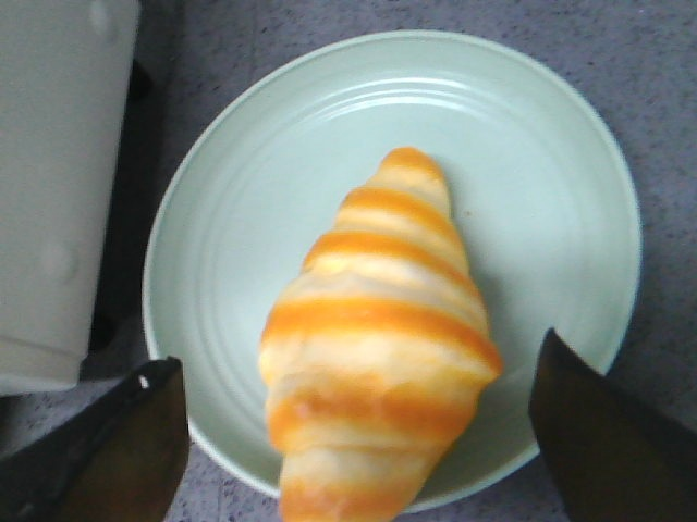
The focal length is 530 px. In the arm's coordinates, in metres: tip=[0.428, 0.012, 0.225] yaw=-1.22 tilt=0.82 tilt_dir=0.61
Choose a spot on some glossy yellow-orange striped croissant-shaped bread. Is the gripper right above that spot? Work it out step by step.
Glossy yellow-orange striped croissant-shaped bread: pixel (376, 348)
Where the gripper would land: (403, 421)
Gap right in the picture ≈ -0.005 m
Gap up in the picture ≈ 0.020 m
Picture right, in the arm's axes = (cos(yaw), sin(yaw)) = (cos(-1.22), sin(-1.22)) = (0.344, -0.939)
Picture up, in the arm's axes = (-sin(yaw), cos(yaw)) = (0.939, 0.344)
Move = gap right × picture right + gap up × picture up = -0.005 × (0.344, -0.939) + 0.020 × (0.939, 0.344) = (0.017, 0.012) m
Goal = tip + move = (0.428, 0.012) + (0.017, 0.012) = (0.445, 0.024) m
Distance to move = √(0.017² + 0.012²) = 0.021 m
Lined up (within 0.02 m)? 0.021 ≥ 0.02, so no
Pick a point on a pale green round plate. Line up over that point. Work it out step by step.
Pale green round plate: pixel (546, 152)
Where the gripper would land: (403, 421)
Gap right in the picture ≈ 0.059 m
Gap up in the picture ≈ 0.108 m
Picture right, in the arm's axes = (cos(yaw), sin(yaw)) = (cos(-1.22), sin(-1.22)) = (0.344, -0.939)
Picture up, in the arm's axes = (-sin(yaw), cos(yaw)) = (0.939, 0.344)
Move = gap right × picture right + gap up × picture up = 0.059 × (0.344, -0.939) + 0.108 × (0.939, 0.344) = (0.122, -0.018) m
Goal = tip + move = (0.428, 0.012) + (0.122, -0.018) = (0.550, -0.006) m
Distance to move = √(0.122² + (-0.018)²) = 0.123 m
Lined up already (within 0.02 m)? 0.123 ≥ 0.02, so no
